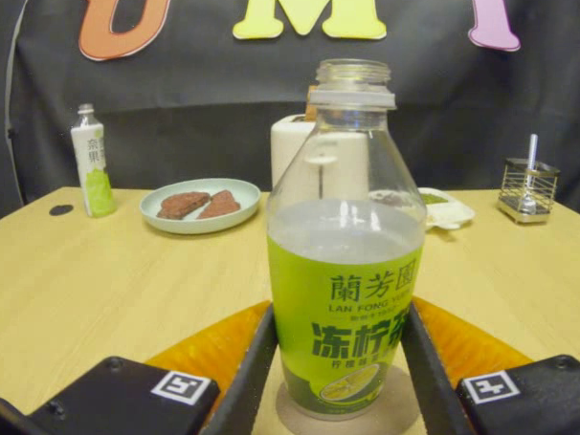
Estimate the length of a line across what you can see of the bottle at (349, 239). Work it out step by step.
Real size ≈ 5.8 cm
Opposite edges: (268, 239), (423, 239)
Size in the image = 423 − 268 = 155 px
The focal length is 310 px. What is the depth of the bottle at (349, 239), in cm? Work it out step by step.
Depth = focal length × real size / size in the image = 310 × 5.8 / 155 = 11.6 cm
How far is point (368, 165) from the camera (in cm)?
11.1
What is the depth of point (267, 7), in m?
0.558
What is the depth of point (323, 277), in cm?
10.3
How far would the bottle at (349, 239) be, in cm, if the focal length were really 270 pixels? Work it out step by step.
Depth = focal length × real size / size in the image = 270 × 5.8 / 155 = 10.1 cm
